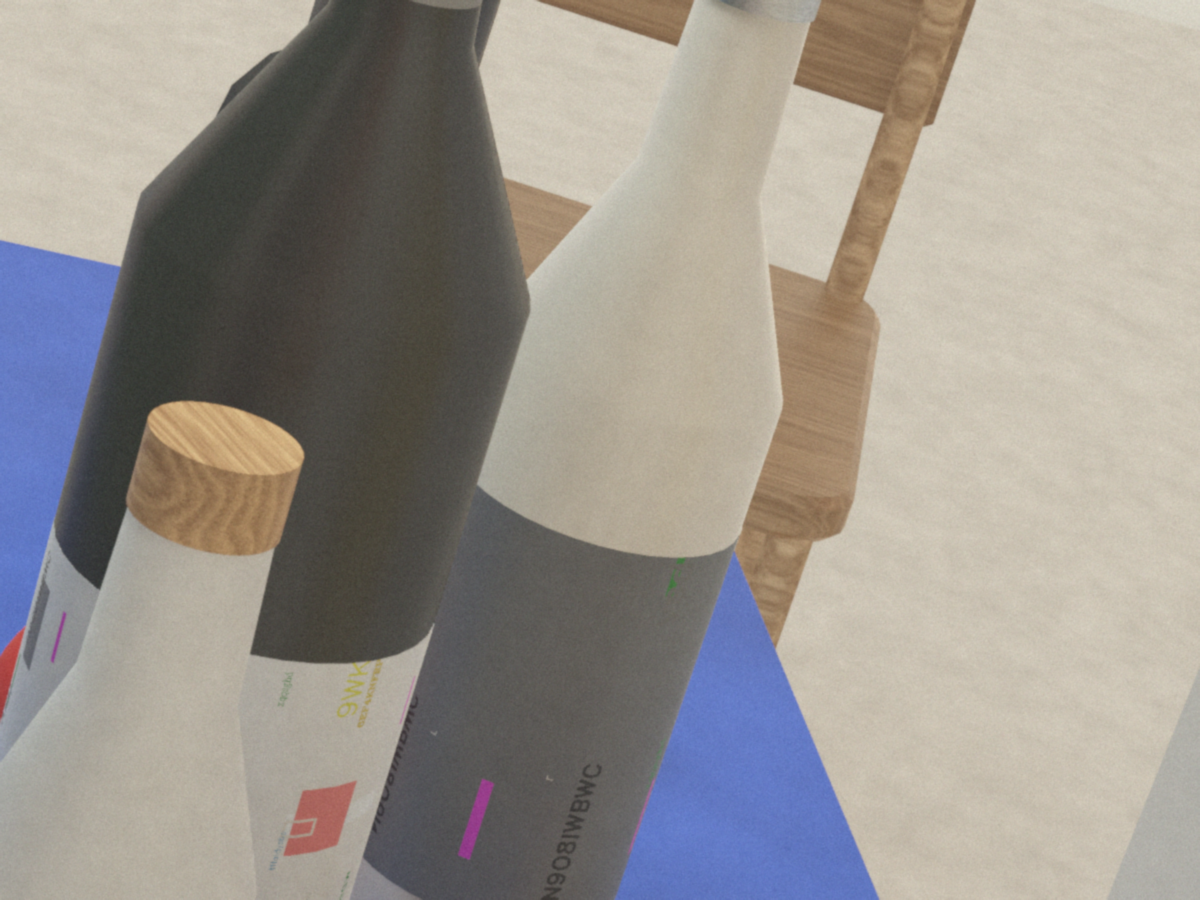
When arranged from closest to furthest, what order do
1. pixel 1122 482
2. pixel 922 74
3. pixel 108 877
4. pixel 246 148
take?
pixel 108 877 < pixel 246 148 < pixel 922 74 < pixel 1122 482

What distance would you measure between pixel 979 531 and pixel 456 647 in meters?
2.574

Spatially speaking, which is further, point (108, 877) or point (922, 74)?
point (922, 74)

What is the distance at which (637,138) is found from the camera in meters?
4.307

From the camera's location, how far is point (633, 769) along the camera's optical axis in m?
0.930

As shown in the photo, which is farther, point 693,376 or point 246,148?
point 693,376

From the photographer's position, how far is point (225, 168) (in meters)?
0.754

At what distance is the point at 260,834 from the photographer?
2.595ft

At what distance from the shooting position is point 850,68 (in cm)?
242.7

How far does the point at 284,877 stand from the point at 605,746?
13.9cm

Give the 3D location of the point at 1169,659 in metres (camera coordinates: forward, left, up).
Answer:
(3.302, -0.520, -0.191)

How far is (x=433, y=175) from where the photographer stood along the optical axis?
2.464ft

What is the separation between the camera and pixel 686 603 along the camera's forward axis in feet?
2.988

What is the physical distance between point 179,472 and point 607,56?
3.965m

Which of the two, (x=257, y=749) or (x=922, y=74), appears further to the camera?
(x=922, y=74)

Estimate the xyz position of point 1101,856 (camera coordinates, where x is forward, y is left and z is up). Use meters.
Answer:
(2.880, -0.400, -0.324)

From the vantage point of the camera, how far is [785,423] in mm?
2217

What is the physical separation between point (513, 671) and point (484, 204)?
18.0 cm

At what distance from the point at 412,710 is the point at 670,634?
7.0 centimetres

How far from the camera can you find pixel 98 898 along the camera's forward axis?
683 millimetres

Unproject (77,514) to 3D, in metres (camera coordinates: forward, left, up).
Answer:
(0.783, 0.113, -0.014)

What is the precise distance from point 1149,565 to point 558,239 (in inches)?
49.49

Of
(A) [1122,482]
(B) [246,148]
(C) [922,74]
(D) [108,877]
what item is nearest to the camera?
(D) [108,877]
